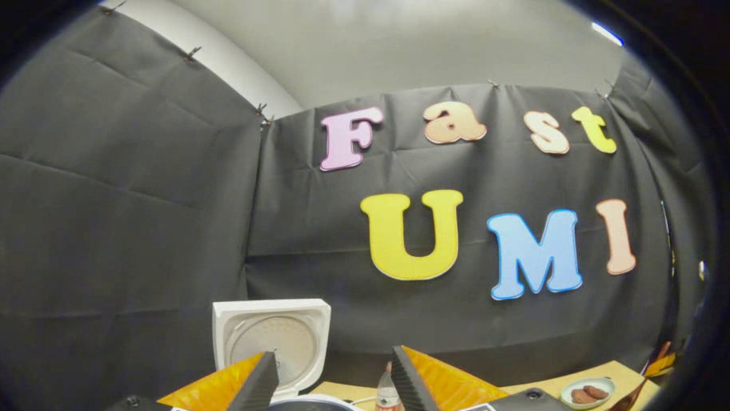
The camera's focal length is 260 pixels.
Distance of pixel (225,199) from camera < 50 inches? Yep.
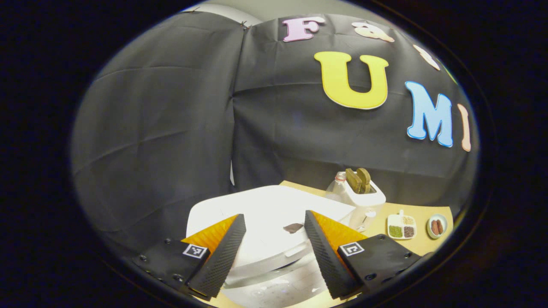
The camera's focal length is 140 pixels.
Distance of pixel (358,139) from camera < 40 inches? Yep.
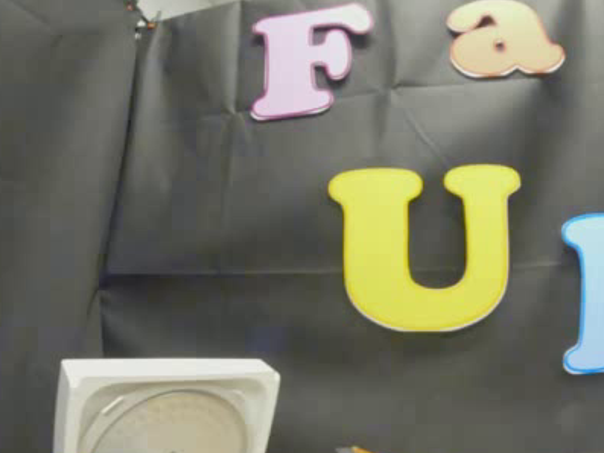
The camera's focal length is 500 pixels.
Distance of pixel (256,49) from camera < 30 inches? Nope.
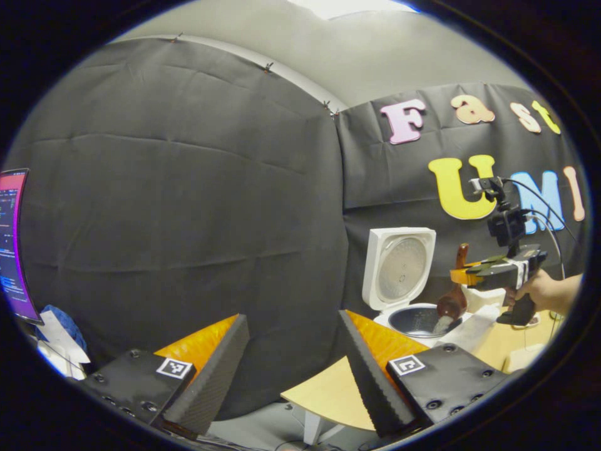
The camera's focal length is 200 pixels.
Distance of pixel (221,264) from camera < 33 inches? Yep.
